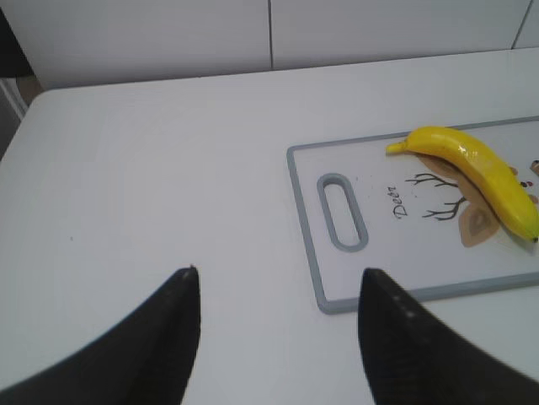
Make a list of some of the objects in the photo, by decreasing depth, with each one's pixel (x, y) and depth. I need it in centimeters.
yellow banana: [493, 177]; 44.8 cm
white cutting board: [430, 257]; 41.9 cm

